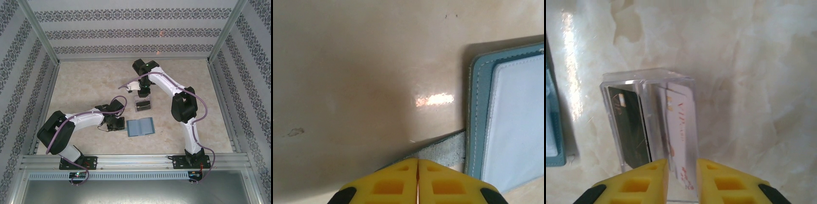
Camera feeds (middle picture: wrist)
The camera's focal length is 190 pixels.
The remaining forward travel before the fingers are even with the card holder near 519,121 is 1.9 centimeters.
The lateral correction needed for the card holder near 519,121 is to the right.
